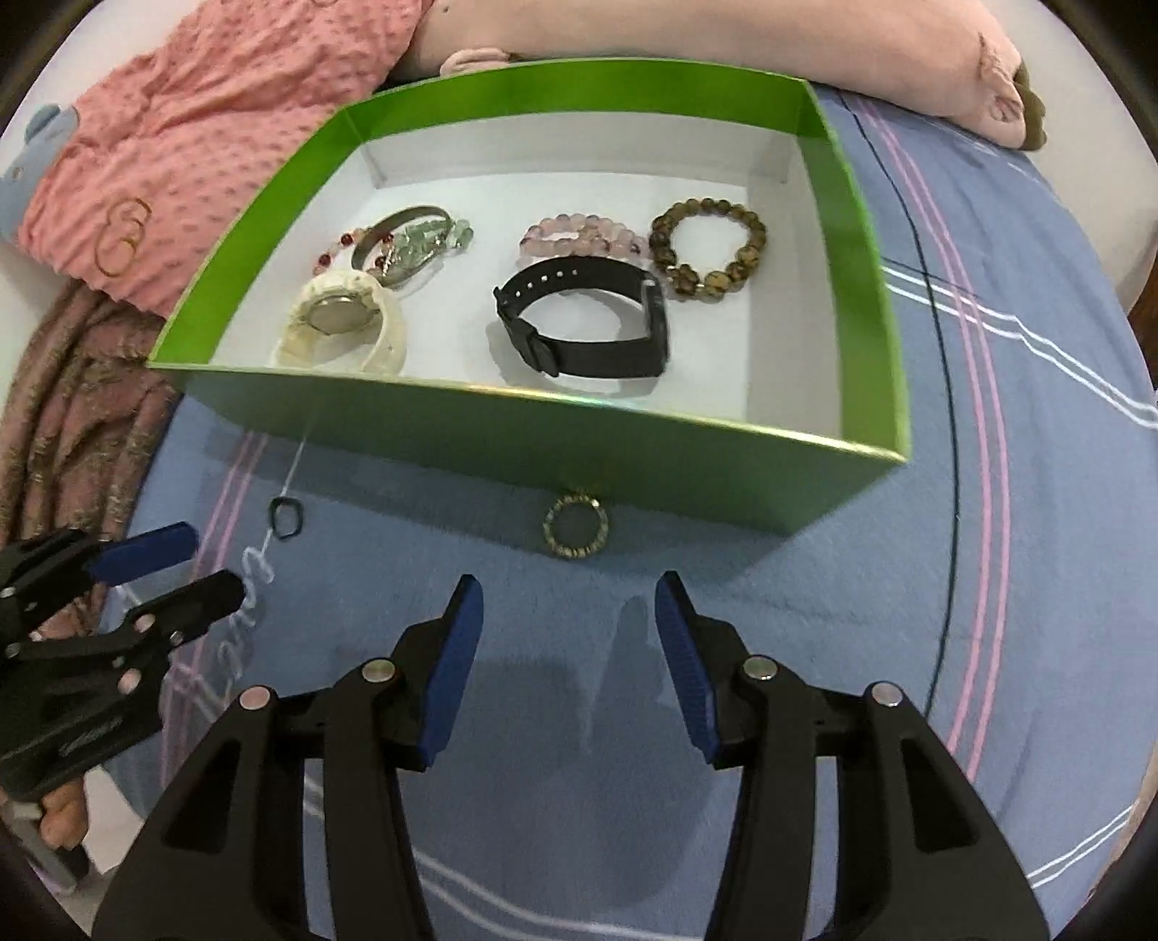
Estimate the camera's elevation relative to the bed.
The camera is at 0.15 metres.
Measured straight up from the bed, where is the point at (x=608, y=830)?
Its height is 0.00 metres.
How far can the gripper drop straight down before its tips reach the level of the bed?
The tips are 0.02 metres up.
